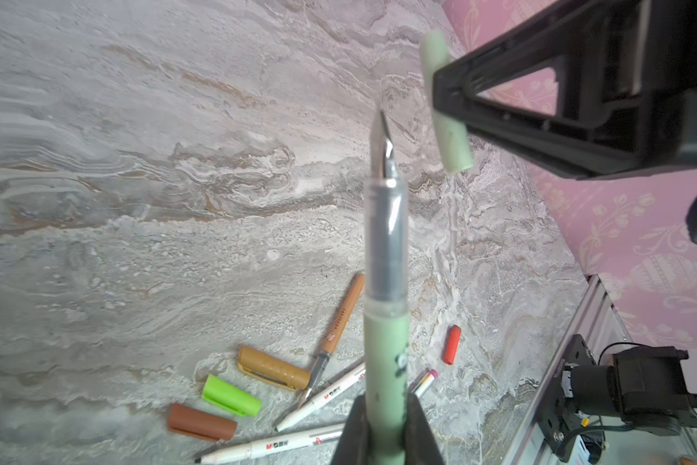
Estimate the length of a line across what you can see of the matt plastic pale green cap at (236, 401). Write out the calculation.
Real span ≈ 4.0 cm
Opposite edges: (205, 385), (257, 412)
Apparent span = √((257 - 205)² + (412 - 385)²) = 59 px
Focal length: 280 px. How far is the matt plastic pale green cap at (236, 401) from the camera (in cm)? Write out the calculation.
Depth = focal length × real span / apparent span = 280 × 4.0 / 59 = 19.0 cm
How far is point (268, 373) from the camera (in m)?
0.217
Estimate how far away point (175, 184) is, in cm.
22.8
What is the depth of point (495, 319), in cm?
39.9
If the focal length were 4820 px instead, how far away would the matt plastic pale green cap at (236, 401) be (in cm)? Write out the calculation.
Depth = focal length × real span / apparent span = 4820 × 4.0 / 59 = 326.8 cm
